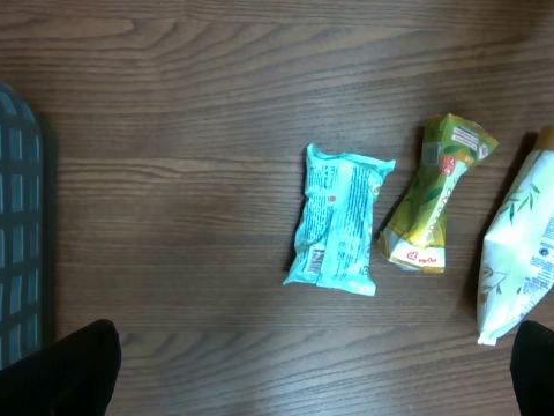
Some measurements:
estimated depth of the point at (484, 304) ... 0.313 m
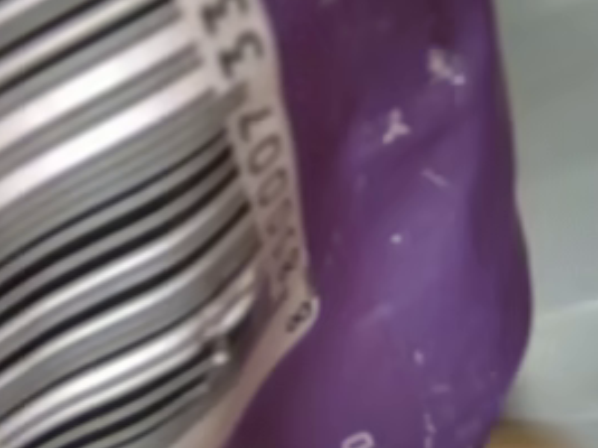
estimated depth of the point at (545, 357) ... 0.219 m
